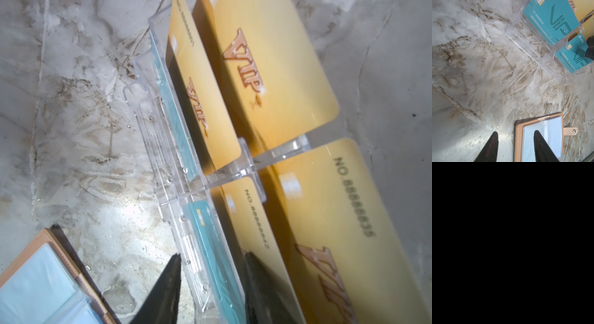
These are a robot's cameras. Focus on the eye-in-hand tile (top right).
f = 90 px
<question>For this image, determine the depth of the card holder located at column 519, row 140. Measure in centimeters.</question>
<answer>16.1</answer>
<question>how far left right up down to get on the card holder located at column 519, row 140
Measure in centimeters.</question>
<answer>0.7 to the right, 6.6 down</answer>
